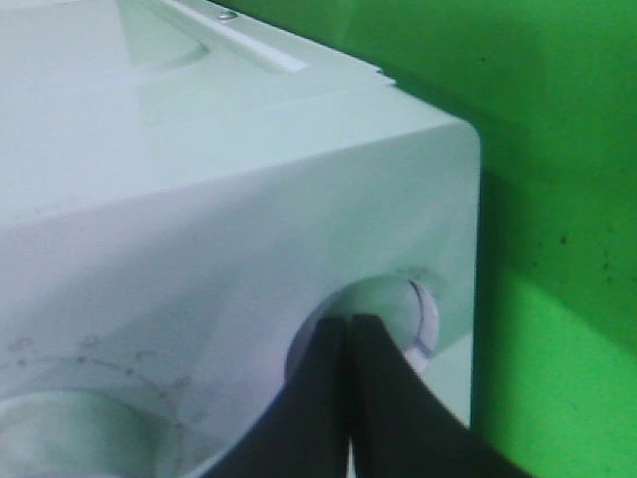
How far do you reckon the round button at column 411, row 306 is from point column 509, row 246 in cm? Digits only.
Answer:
3.4
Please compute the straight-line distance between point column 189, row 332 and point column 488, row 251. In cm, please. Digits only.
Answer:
8.0
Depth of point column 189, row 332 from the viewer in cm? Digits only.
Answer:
10.0
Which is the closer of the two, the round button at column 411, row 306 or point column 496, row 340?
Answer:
round button at column 411, row 306
